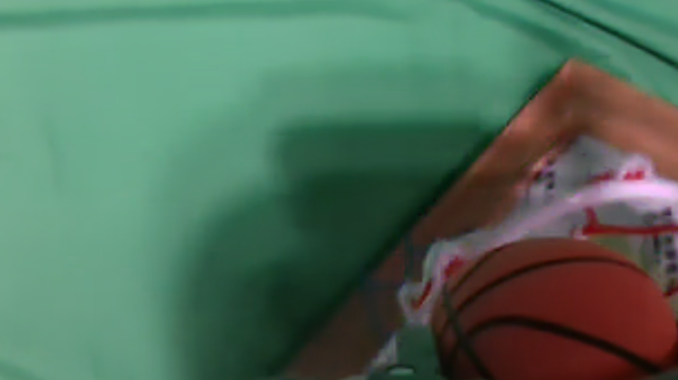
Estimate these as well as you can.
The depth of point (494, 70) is 501 mm.
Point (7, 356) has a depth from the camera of 482 mm.
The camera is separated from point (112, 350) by 491 mm.
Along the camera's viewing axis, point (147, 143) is 475 mm out.
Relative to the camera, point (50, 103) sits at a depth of 463 mm.
